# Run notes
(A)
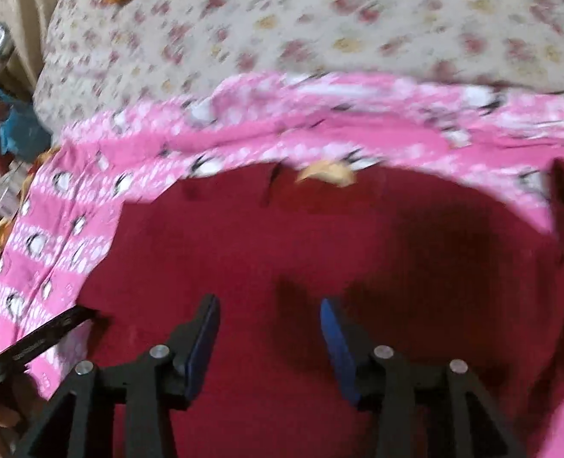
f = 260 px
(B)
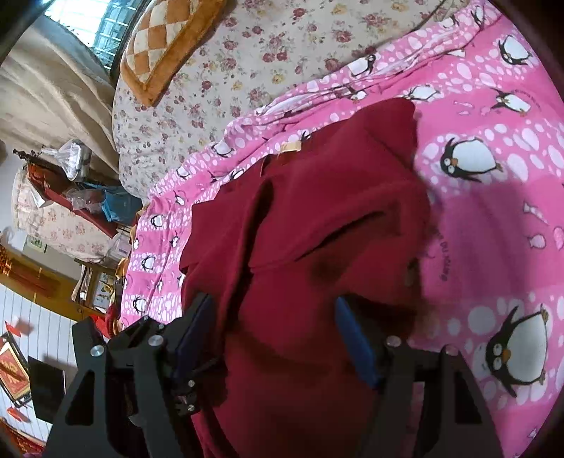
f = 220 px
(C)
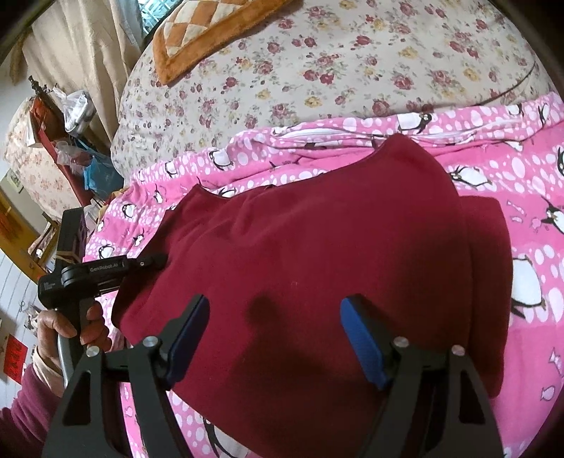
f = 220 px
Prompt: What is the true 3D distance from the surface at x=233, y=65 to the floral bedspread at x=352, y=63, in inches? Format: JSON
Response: {"value_in": 9.1}

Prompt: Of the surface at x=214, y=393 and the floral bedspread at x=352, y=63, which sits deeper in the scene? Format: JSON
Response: {"value": "floral bedspread at x=352, y=63"}

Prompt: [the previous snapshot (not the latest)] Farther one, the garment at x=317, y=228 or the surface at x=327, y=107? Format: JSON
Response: {"value": "surface at x=327, y=107"}

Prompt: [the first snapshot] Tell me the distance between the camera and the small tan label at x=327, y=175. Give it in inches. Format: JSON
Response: {"value_in": 8.8}

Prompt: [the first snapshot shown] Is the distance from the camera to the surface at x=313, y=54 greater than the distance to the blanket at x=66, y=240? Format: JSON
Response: {"value": false}

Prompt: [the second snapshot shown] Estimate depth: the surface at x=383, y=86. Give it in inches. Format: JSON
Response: {"value_in": 8.7}

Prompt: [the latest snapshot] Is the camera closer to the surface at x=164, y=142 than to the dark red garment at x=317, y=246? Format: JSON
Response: {"value": false}

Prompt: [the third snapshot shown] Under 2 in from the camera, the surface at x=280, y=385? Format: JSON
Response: {"value": false}

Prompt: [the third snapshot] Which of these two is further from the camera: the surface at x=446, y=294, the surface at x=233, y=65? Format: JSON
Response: {"value": "surface at x=233, y=65"}

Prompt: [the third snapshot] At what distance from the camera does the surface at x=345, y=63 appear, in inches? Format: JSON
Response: {"value_in": 9.1}

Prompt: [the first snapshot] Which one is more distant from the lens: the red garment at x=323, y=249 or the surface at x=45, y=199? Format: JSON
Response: {"value": "surface at x=45, y=199"}

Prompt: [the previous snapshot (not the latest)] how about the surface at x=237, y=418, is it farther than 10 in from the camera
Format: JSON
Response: {"value": false}

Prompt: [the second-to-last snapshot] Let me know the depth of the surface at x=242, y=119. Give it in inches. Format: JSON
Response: {"value_in": 14.2}

